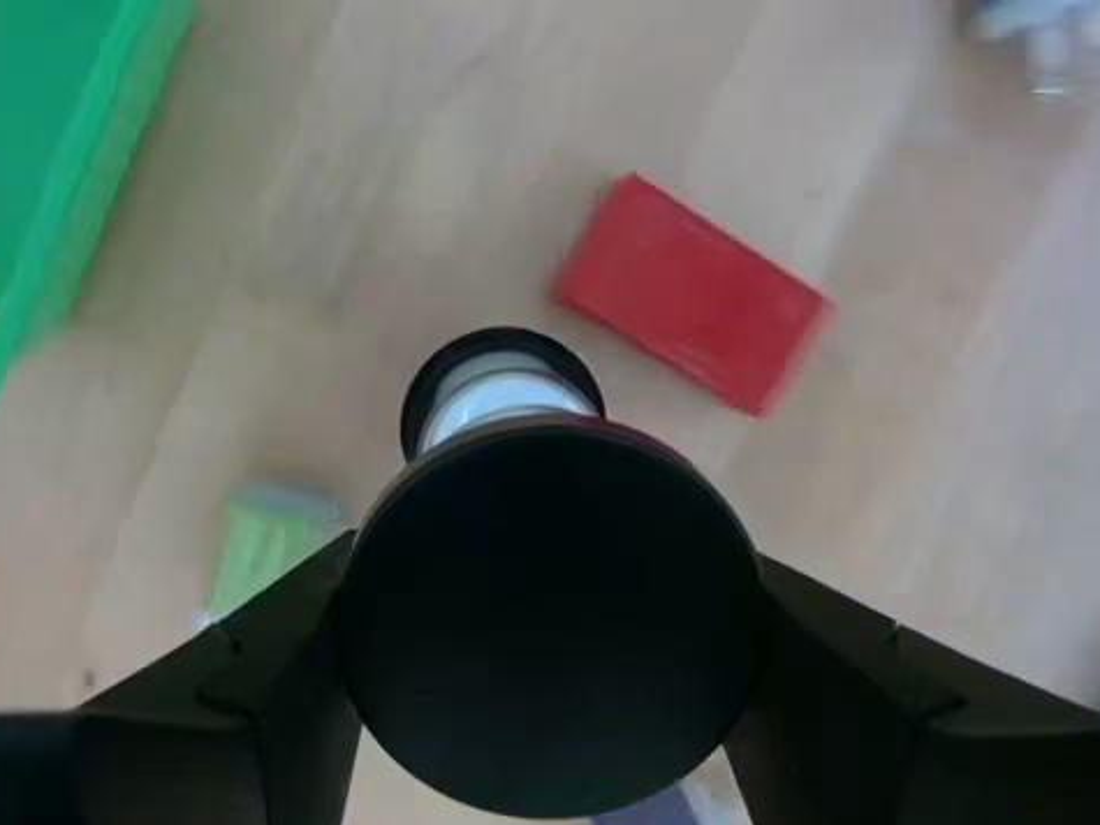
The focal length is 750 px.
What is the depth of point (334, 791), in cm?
8.5
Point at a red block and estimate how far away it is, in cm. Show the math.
Position in the image: (665, 279)
Endpoints: (587, 230), (798, 360)
Size in pixels = sqrt((798 - 587)**2 + (360 - 230)**2) = 248 px
Physical size ~ 6.1 cm
Distance = focal length * physical size / size in pixels = 750 * 6.1 / 248 = 18.4 cm
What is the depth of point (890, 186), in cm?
19.0
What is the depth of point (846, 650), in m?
0.070
